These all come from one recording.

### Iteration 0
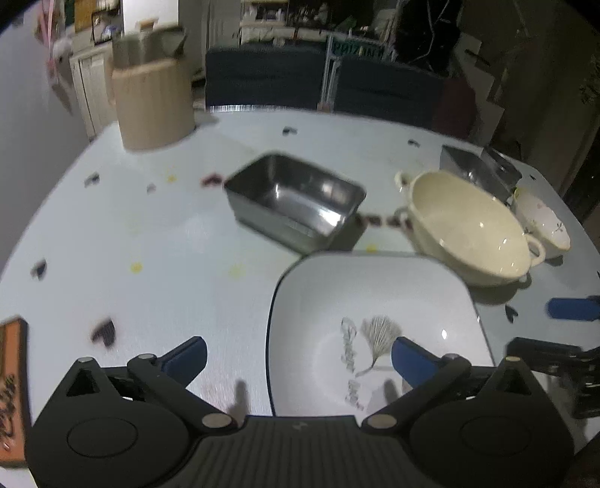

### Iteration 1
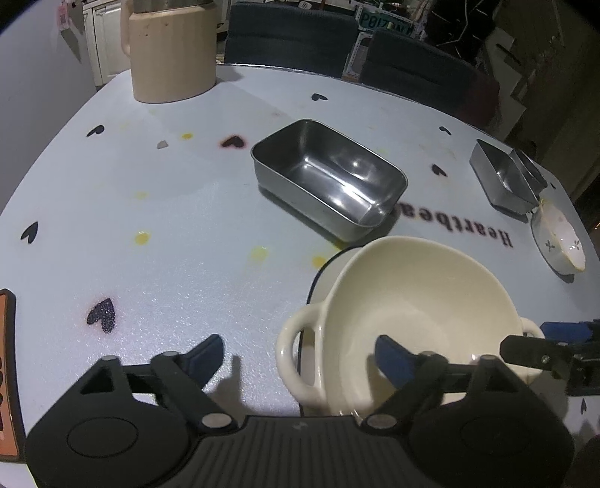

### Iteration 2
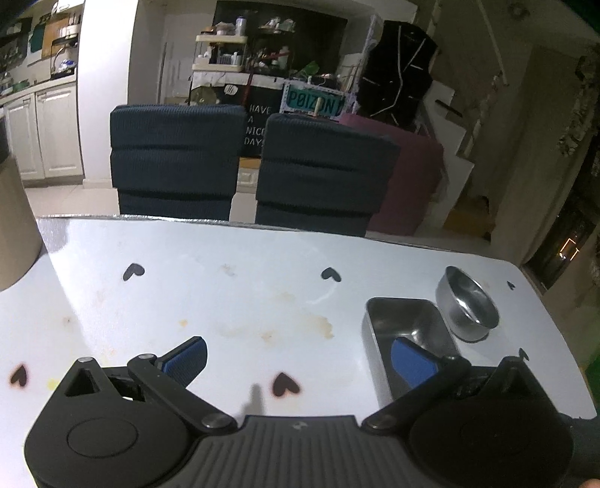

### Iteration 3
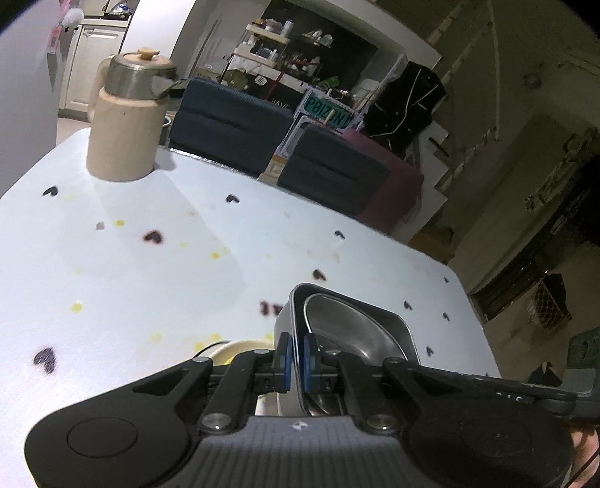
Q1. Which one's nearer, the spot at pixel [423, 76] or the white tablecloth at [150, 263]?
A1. The white tablecloth at [150, 263] is closer.

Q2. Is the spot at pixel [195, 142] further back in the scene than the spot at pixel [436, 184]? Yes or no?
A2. no

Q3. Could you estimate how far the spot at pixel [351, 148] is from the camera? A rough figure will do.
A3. Around 91 centimetres.

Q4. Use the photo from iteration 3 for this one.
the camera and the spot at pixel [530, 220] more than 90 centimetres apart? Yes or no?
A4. yes

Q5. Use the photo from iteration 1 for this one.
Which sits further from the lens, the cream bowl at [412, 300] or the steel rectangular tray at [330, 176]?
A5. The steel rectangular tray.

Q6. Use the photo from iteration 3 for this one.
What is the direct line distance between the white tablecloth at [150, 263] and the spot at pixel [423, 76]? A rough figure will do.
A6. About 208 centimetres, straight-line.

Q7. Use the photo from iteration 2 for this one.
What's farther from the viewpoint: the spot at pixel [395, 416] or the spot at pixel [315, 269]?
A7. I'd go with the spot at pixel [315, 269].

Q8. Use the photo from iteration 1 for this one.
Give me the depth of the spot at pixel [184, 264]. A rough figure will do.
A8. 22 centimetres.

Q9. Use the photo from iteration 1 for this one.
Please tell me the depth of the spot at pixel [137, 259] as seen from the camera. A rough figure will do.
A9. About 21 centimetres.

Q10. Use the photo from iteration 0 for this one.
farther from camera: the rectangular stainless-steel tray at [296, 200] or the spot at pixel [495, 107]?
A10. The spot at pixel [495, 107] is deeper.

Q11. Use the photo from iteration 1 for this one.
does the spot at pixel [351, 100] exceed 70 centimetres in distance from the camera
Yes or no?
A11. no

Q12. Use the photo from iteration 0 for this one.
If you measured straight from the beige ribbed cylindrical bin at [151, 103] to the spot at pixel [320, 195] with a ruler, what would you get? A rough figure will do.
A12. roughly 30 centimetres

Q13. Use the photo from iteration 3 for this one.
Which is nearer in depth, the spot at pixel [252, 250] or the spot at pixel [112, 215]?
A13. The spot at pixel [112, 215], it seems.

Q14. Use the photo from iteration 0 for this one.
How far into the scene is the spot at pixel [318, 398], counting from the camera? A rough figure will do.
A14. The spot at pixel [318, 398] sits about 19 centimetres away.

